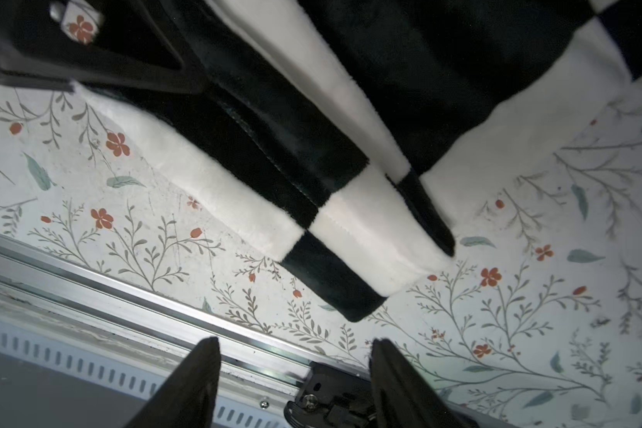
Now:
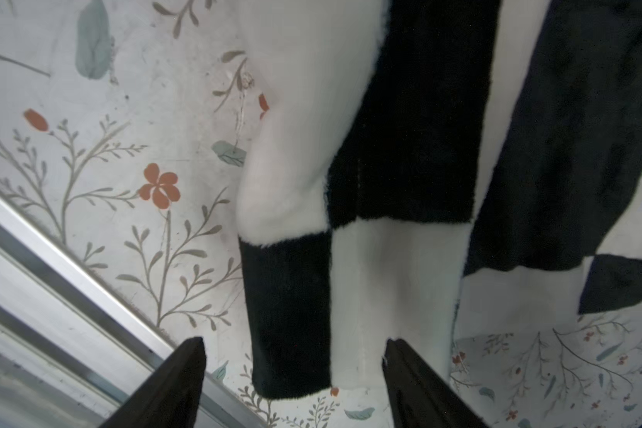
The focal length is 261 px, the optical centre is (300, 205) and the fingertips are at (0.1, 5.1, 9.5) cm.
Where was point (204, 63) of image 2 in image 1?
[75, 149]
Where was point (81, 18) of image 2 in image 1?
[29, 168]
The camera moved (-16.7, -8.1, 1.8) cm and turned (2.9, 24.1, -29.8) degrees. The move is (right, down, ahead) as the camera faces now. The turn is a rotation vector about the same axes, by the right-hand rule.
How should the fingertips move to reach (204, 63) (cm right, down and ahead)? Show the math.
Same point in image 1: (75, 149)
Lens distortion: small
Without the rotation = (75, 149) rotated by (-2.9, -24.1, 29.8) degrees = (-111, -76)
Parallax in x = -111 - 204 = -315 px
Pixels from centre = -111 - 300 = -411 px
Depth = (focal length · move right - pixels from centre · move ahead) / parallax = (261 · (-16.7) - (-411) · 1.8) / (-315) = (-4358.7 - (-739.8)) / (-315) = -3618.9 / (-315) = 11.5 cm
Right of the camera ≈ -4.2 cm
Down from the camera ≈ -5.9 cm
From the fingertips = (right, down, depth) - fingertips = (-4.2, -5.9, 11.5) - (0.1, 5.1, 9.5) = (-4.3, -11.0, 2.0) cm
Between the fingers? no
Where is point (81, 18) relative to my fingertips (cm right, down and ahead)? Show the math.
Same point in image 1: (29, 168)
Lens distortion: small
Without the rotation = (29, 168) rotated by (-2.9, -24.1, 29.8) degrees = (-252, -128)
Parallax in x = -252 - 81 = -333 px
Pixels from centre = -252 - 300 = -552 px
Depth = (focal length · move right - pixels from centre · move ahead) / parallax = (261 · (-16.7) - (-552) · 1.8) / (-333) = (-4358.7 - (-993.6)) / (-333) = -3365.1 / (-333) = 10.1 cm
Right of the camera ≈ -8.5 cm
Down from the camera ≈ -6.8 cm
From the fingertips = (right, down, depth) - fingertips = (-8.5, -6.8, 10.1) - (0.1, 5.1, 9.5) = (-8.6, -11.9, 0.6) cm
Between the fingers? no
